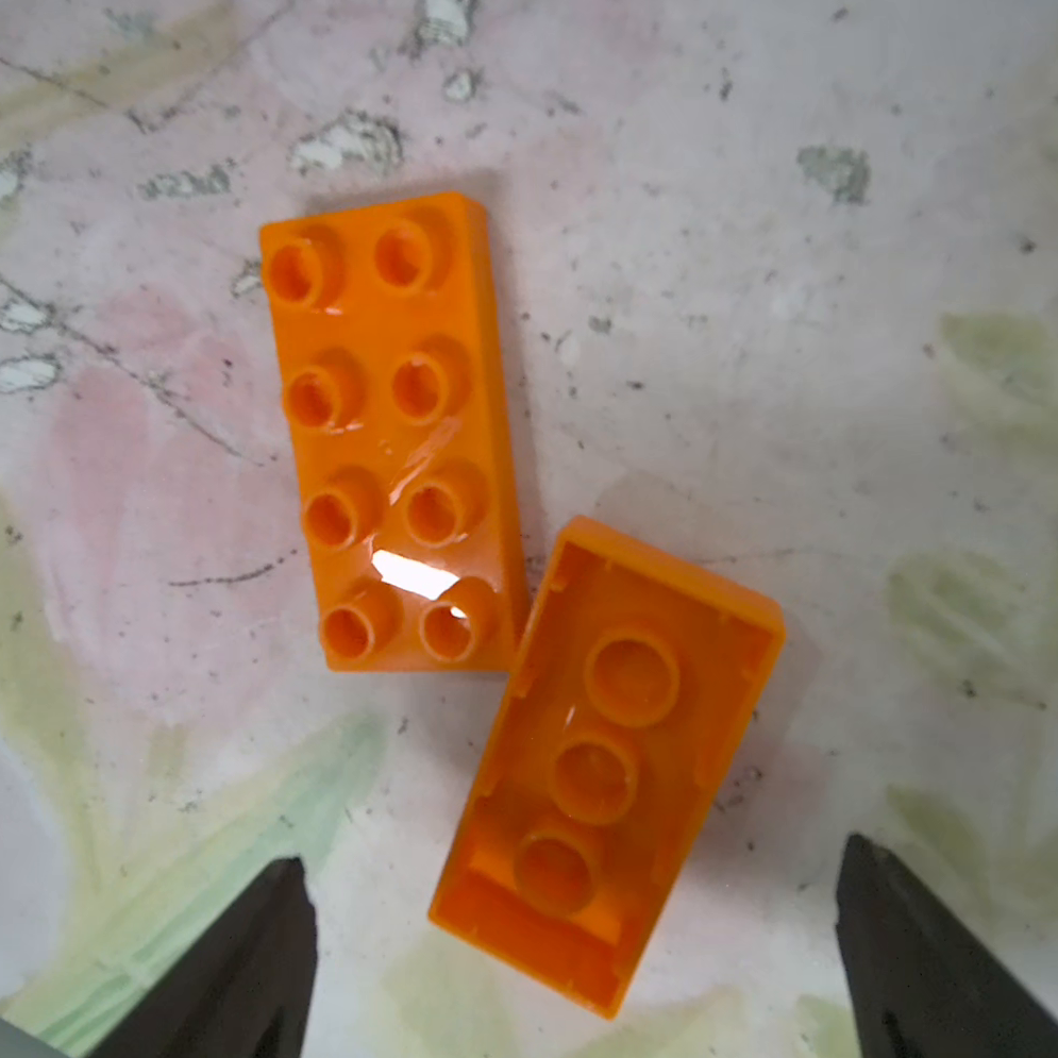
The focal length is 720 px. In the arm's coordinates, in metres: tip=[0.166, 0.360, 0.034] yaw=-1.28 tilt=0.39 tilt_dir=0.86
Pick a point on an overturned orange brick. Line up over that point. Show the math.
Overturned orange brick: pixel (611, 768)
Going straight down, the gripper lands at: (591, 847)
Error right in the picture: about 0.002 m
Error up in the picture: about 0.012 m
Picture right, in the arm's axes = (cos(yaw), sin(yaw)) = (cos(-1.28), sin(-1.28)) = (0.287, -0.958)
Picture up, in the arm's axes = (-sin(yaw), cos(yaw)) = (0.958, 0.287)
Move = error right * picture right + error up * picture up = 0.002 * (0.287, -0.958) + 0.012 * (0.958, 0.287) = (0.012, 0.002) m
Target = tip + move = (0.166, 0.360) + (0.012, 0.002) = (0.178, 0.362) m
Length of the move = sqrt(0.012^2 + 0.002^2) = 0.012 m
Lined up to begin with (within 0.02 m)? 0.012 < 0.02, so yes
